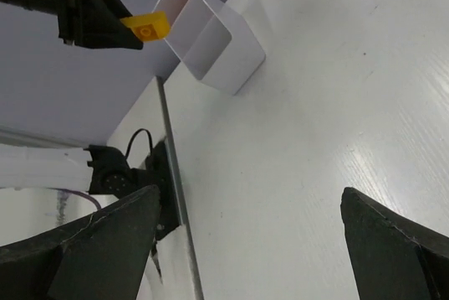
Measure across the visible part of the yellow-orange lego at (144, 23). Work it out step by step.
Real size ≈ 3.4 cm
Edges: (143, 15), (148, 40)
Size in the image = √((148 - 143)² + (40 - 15)²) = 25 px
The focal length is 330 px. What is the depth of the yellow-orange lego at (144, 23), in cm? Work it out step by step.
Depth = focal length · real size / size in the image = 330 · 3.4 / 25 = 44.9 cm
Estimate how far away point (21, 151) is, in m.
0.492
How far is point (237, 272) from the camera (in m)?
0.466
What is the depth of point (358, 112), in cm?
38.4
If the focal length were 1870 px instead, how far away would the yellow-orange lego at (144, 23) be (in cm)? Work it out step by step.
Depth = focal length · real size / size in the image = 1870 · 3.4 / 25 = 254.3 cm
